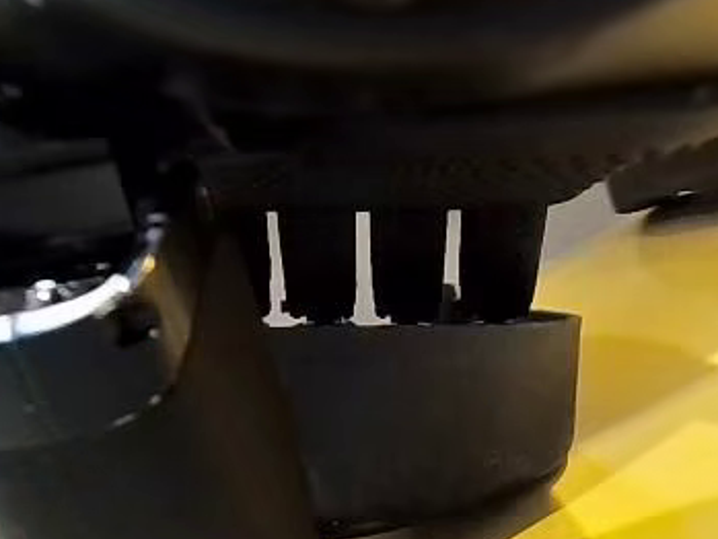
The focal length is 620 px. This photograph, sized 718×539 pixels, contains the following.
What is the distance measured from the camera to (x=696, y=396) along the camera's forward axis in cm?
13.0

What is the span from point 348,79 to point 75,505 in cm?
4.4

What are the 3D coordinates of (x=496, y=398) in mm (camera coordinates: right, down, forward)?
(23, 22, 104)

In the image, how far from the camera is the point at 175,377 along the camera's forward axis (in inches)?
2.08

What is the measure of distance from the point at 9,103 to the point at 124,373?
26mm

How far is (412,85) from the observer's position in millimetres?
55

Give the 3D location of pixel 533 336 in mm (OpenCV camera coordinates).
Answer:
(30, 11, 105)

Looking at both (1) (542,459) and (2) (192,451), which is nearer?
(2) (192,451)

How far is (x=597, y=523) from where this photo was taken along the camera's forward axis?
4.17 inches

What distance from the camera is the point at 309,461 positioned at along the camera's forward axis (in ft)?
0.31

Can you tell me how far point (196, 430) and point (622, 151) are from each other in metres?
0.05

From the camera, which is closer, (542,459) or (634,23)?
(634,23)

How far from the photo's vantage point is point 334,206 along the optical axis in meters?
0.08

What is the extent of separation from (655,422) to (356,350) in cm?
7.3

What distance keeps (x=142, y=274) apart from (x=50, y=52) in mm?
19

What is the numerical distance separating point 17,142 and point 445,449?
7.6 centimetres

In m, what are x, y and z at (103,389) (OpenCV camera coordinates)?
(-0.021, 0.010, 0.051)

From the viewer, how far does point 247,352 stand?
6.2 cm

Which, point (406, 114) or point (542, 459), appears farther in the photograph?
point (542, 459)

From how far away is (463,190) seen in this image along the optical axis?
7.7 cm

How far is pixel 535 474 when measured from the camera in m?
0.12
